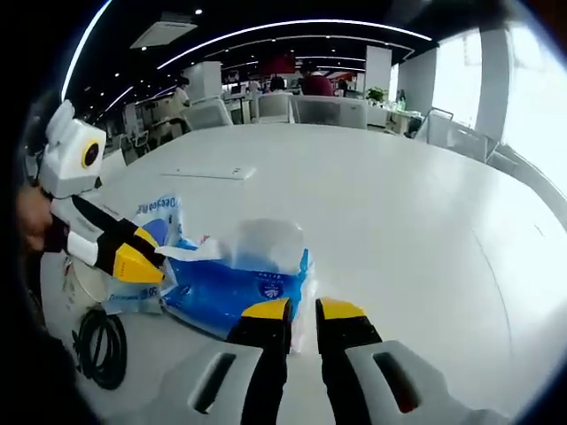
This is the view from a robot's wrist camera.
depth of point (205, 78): 322.0 centimetres
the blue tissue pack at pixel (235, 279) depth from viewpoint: 14.5 centimetres
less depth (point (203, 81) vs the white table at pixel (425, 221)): the white table at pixel (425, 221)
